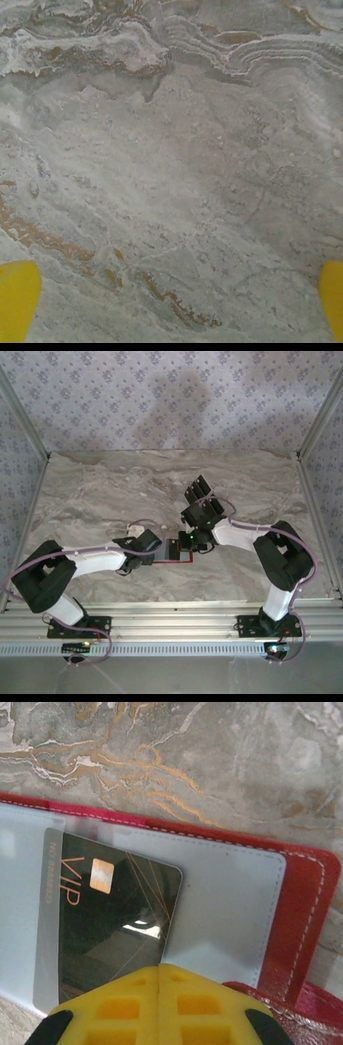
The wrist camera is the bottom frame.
Prompt: Is the camera more than 20 centimetres away from the red card holder at (x=308, y=905)? Return a boolean.
Response: False

Prompt: The surface at (x=171, y=967) is how far from the red card holder at (x=308, y=905), in centimeters? Say it as you would aloud.
Response: Four centimetres.

Prompt: Note to self: check how much farther the surface at (x=38, y=815) is from the camera than the surface at (x=214, y=847). Answer in centimeters. Say it as you would aloud.
Response: Two centimetres.

